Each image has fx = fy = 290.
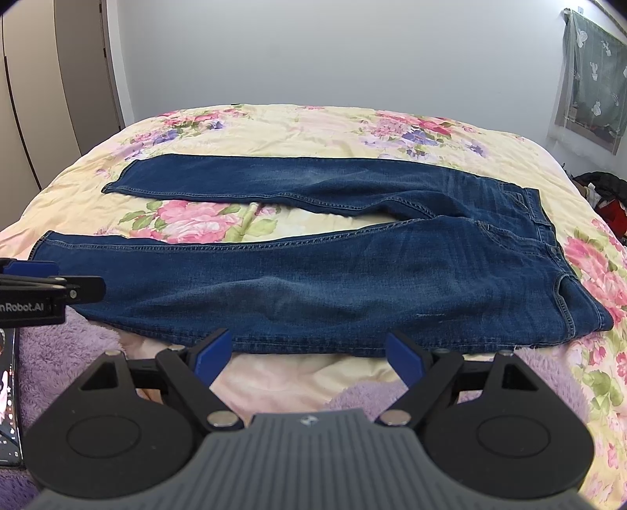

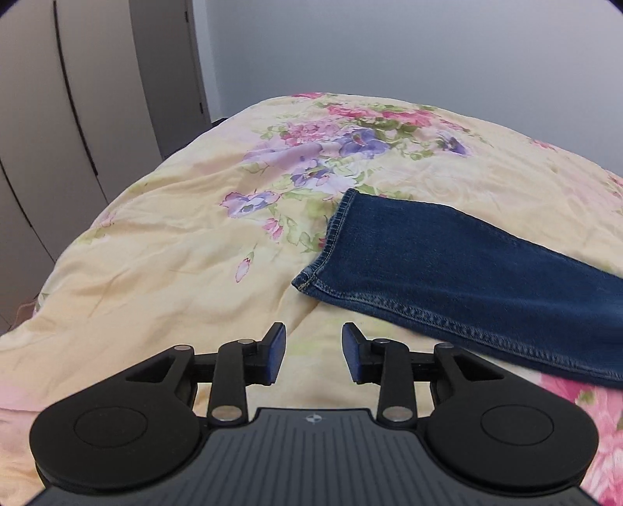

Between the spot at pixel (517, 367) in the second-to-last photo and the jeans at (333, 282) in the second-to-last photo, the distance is 0.309 m.
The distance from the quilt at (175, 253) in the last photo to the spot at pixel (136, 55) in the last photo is 1.472 m.
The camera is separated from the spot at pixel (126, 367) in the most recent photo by 0.182 m.
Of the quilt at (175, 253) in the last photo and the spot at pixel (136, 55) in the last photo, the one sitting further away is the spot at pixel (136, 55) in the last photo.
